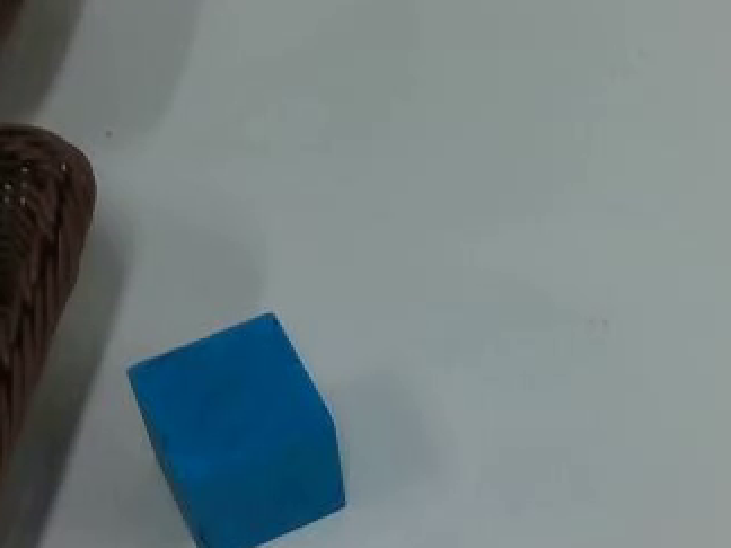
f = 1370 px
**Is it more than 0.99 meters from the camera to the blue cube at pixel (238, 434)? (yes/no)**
no

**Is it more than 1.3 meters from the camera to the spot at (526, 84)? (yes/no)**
no

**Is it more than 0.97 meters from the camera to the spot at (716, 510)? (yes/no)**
no

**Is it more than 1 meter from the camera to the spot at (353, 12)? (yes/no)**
no

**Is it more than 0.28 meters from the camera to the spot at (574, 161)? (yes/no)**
yes

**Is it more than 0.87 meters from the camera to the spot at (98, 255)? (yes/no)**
no

